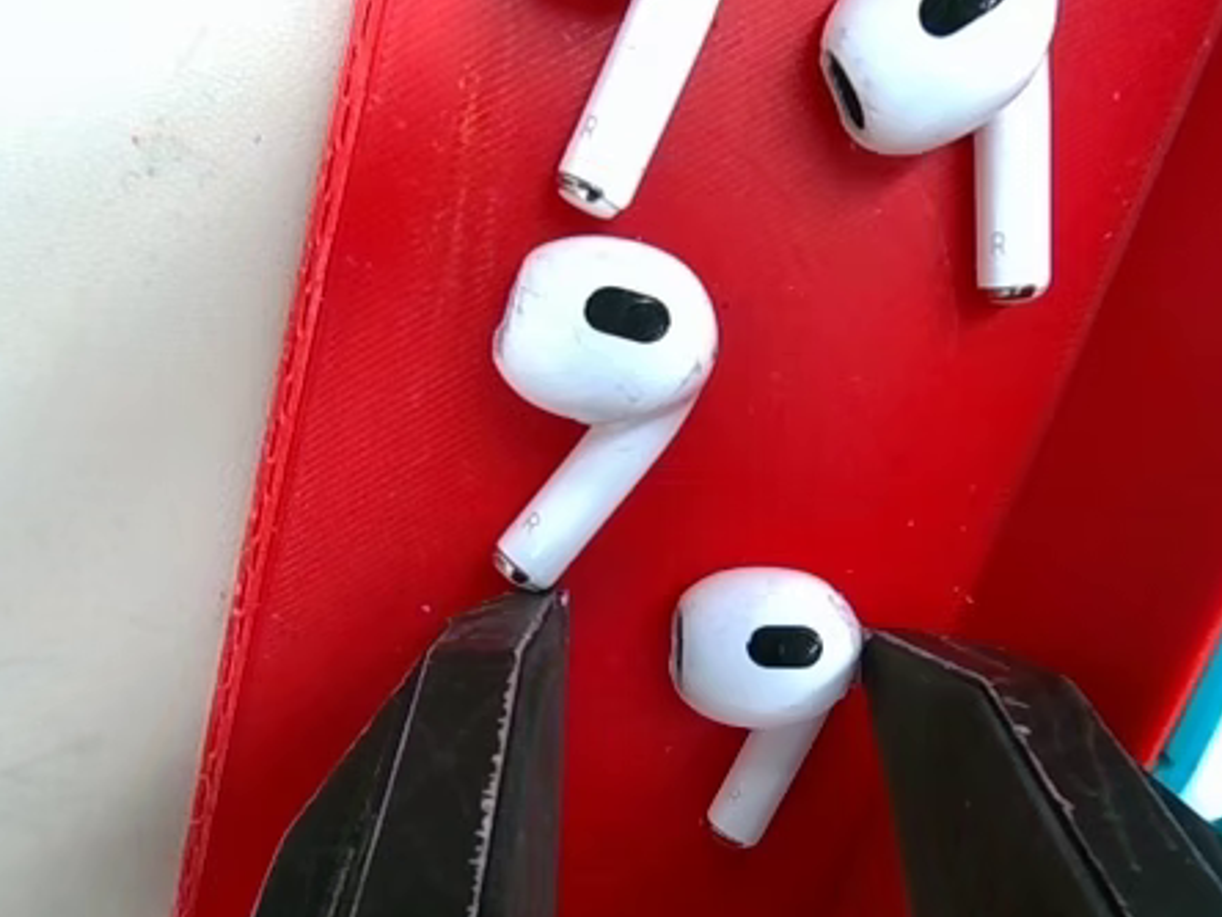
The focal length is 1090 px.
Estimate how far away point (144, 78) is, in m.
0.085
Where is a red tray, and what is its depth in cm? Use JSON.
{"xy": [1052, 477], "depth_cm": 10.4}
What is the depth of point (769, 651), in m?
0.097
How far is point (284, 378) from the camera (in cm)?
9.2
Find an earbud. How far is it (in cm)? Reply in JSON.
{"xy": [937, 42], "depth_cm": 8.1}
